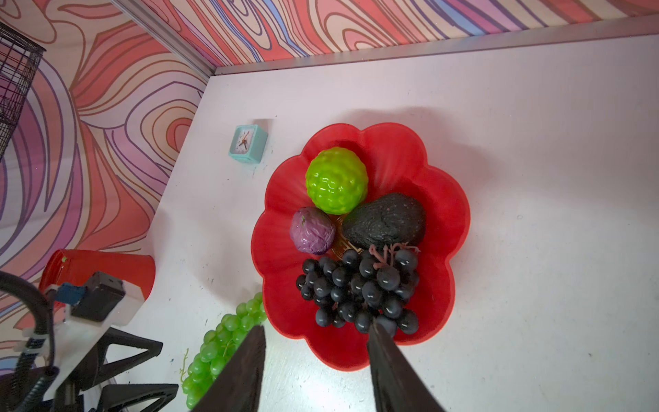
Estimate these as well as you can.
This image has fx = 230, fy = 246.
In this image, the depth of pixel (156,180) is roughly 62.5 cm.
From the viewpoint of this photo, pixel (448,387) is 21.9 cm away.
In this image, the depth of pixel (377,56) is roughly 37.3 cm.
In terms of distance to the camera, between pixel (339,61) and pixel (436,49) the larger belongs to pixel (339,61).
Measured in 3D, the distance from pixel (156,180) to pixel (339,61) is 55.2 cm.
The estimated distance from pixel (448,387) to pixel (80,274) is 58.7 cm.
